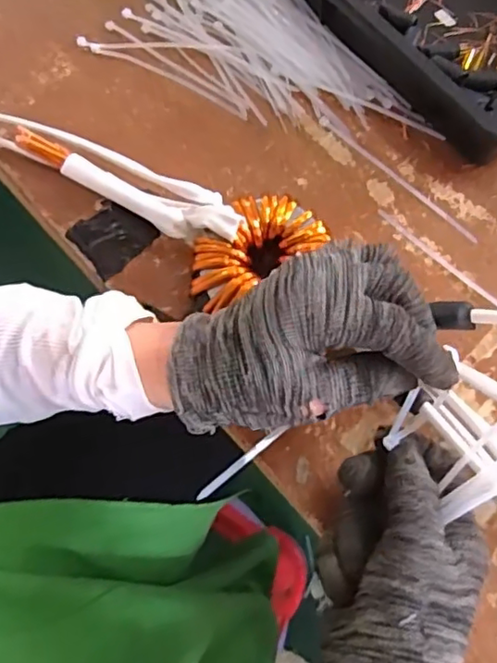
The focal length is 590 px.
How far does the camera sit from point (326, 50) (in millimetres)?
422

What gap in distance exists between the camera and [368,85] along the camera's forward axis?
41.7cm

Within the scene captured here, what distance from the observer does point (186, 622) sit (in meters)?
0.486

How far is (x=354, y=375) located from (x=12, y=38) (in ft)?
1.340

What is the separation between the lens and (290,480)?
0.354 m

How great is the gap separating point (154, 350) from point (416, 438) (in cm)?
14.2

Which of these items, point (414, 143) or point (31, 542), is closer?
point (414, 143)

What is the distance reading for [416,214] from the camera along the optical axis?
1.295 ft

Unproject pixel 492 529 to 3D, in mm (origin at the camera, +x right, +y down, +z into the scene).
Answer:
(138, 109, 336)

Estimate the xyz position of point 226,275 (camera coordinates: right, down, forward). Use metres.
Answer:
(-0.012, -0.035, 0.350)

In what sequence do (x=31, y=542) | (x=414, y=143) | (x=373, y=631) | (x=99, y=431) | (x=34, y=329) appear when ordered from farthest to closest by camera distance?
(x=99, y=431) > (x=31, y=542) > (x=414, y=143) > (x=34, y=329) > (x=373, y=631)

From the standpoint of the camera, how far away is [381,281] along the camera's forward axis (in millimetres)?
274

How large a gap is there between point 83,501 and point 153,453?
0.273 feet

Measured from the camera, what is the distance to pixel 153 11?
465mm

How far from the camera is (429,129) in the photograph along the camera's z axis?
40.8 centimetres

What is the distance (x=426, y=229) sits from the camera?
391 mm

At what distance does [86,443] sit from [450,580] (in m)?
0.368

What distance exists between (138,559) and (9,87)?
37.6 centimetres

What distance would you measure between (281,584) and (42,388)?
2.468 ft

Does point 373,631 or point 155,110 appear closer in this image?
point 373,631

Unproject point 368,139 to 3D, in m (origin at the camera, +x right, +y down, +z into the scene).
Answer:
(0.090, -0.145, 0.416)

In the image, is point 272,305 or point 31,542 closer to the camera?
point 272,305

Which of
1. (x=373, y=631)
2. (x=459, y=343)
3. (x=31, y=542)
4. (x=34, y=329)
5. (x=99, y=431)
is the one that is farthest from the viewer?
(x=99, y=431)
